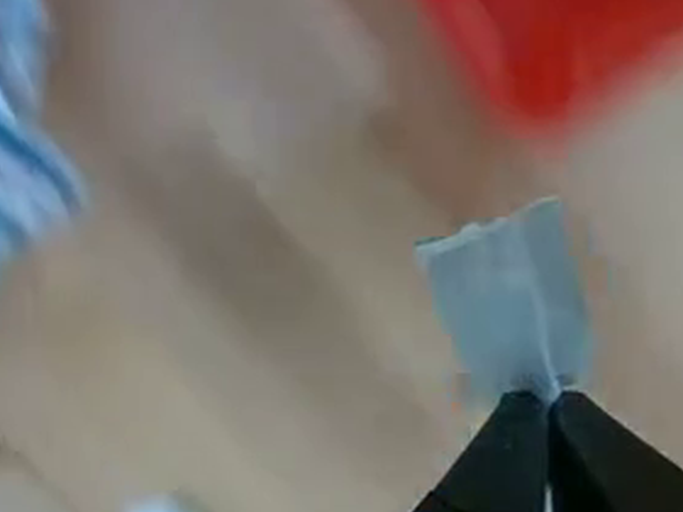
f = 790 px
- camera-to-spot at pixel (193, 149) distance: 20 centimeters
- the spot at pixel (674, 303) range from camera: 19 centimeters
- the spot at pixel (315, 318) camera depth: 20 centimeters
- d(the spot at pixel (667, 325), the spot at pixel (513, 496)): 14 centimeters
- the spot at pixel (513, 496) camera range: 7 centimeters
- camera-to-spot at pixel (230, 235) distance: 20 centimeters
- the spot at pixel (420, 276) z-depth: 20 centimeters
- distance from camera to the spot at pixel (667, 325): 20 centimeters
